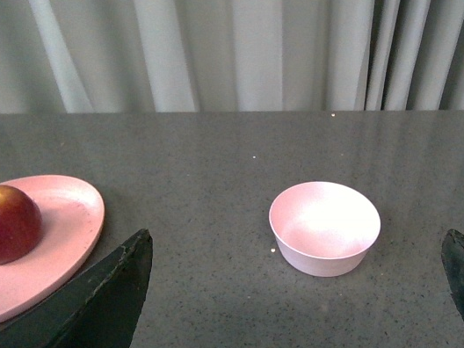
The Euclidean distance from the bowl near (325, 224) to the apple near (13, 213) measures 0.352 m.
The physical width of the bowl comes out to 0.120 m.
